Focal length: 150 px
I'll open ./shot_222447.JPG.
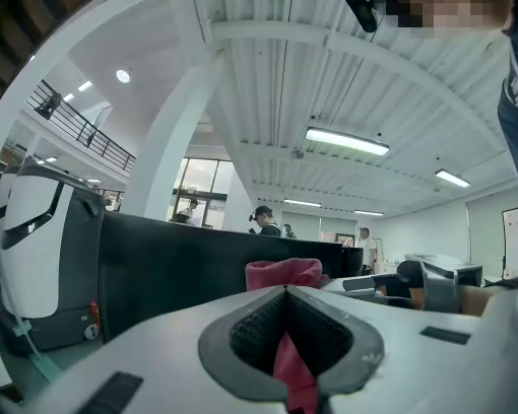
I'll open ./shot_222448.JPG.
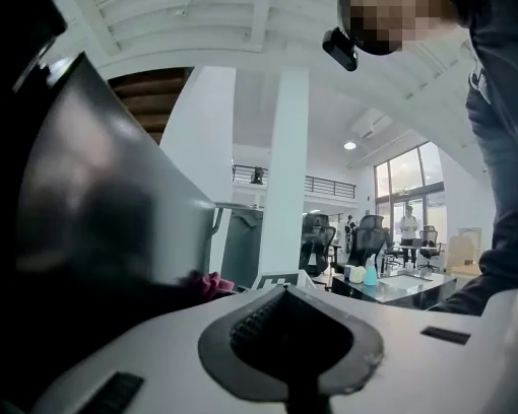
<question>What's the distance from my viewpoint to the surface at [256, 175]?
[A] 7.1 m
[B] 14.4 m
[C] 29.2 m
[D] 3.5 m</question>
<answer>A</answer>
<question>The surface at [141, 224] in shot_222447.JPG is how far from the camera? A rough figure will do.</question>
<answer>0.2 m</answer>
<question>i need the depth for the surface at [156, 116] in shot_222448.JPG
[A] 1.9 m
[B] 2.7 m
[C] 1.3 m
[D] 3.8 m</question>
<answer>A</answer>
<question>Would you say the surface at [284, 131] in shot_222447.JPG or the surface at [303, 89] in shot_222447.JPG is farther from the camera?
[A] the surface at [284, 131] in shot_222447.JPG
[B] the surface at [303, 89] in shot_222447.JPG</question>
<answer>A</answer>
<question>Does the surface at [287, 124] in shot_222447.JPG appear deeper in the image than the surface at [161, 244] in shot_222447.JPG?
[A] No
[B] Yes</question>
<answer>B</answer>
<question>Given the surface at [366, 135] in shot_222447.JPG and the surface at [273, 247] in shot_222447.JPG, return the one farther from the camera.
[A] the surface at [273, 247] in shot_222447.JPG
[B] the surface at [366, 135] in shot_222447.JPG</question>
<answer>B</answer>
